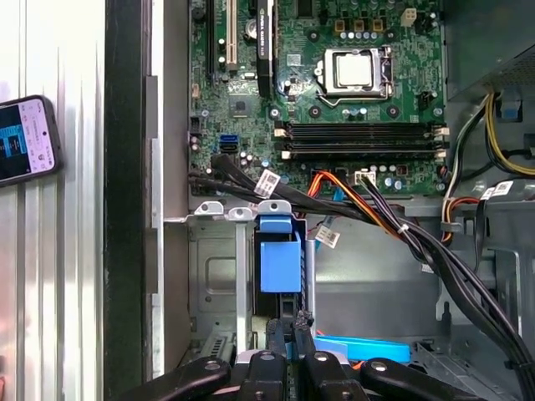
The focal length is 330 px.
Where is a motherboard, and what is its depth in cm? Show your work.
Location: (307, 87)
Endpoints: (191, 97), (443, 97)
Size in pixels = 443 - 191 = 252 px
Physical size ~ 24.2 cm
Depth = focal length * physical size / size in pixels = 330 * 24.2 / 252 = 31.7 cm
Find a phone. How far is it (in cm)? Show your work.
Location: (30, 154)
Endpoints: (22, 98), (31, 179)
Size in pixels = sqrt((31 - 22)**2 + (179 - 98)**2) = 81 px
Physical size ~ 8.0 cm
Depth = focal length * physical size / size in pixels = 330 * 8.0 / 81 = 32.6 cm
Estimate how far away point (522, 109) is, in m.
0.325
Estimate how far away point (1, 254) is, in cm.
32.7
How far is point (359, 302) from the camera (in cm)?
32.6
